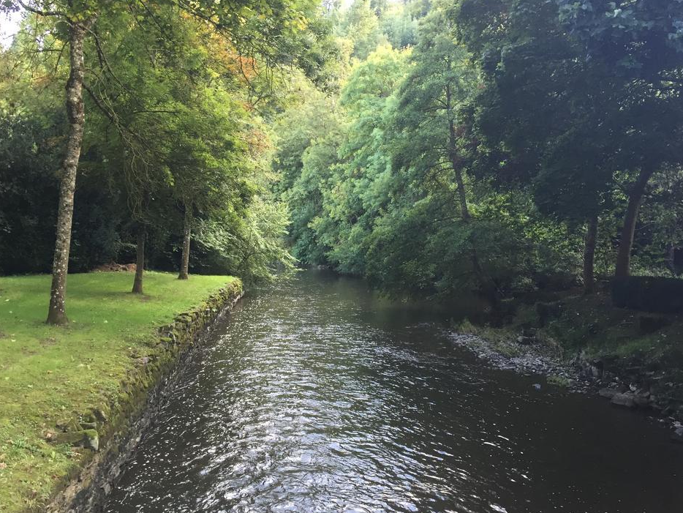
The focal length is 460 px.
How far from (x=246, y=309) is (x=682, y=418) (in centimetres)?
1503

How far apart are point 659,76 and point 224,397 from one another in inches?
492

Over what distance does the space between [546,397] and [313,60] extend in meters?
9.14

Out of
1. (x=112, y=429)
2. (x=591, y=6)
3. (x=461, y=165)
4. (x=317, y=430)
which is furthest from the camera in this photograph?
(x=461, y=165)

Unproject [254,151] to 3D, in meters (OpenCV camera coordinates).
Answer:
(-3.90, -4.75, 20.56)

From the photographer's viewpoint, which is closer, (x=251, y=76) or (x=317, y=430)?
(x=317, y=430)

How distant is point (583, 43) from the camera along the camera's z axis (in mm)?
11287

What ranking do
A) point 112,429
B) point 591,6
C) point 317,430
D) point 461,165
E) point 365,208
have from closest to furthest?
point 112,429 < point 317,430 < point 591,6 < point 461,165 < point 365,208

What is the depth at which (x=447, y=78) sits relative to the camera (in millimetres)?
17283

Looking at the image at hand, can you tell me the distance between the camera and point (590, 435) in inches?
344

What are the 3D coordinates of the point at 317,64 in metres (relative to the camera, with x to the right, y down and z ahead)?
(-0.51, -4.11, 9.74)

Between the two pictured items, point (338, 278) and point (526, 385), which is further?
point (338, 278)

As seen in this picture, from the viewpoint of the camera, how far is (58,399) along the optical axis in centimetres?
640

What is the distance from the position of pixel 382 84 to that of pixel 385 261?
19.9 m

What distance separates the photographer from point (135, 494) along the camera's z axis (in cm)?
619

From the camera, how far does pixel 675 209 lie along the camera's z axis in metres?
15.9

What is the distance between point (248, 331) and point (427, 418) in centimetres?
795

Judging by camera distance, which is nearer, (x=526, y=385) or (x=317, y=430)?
(x=317, y=430)

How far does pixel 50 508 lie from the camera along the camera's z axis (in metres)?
4.70

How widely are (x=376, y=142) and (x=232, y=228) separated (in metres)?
11.9

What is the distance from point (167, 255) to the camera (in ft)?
79.0

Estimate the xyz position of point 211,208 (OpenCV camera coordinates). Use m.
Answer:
(-3.58, -1.33, 12.57)

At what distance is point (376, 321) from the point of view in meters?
18.4
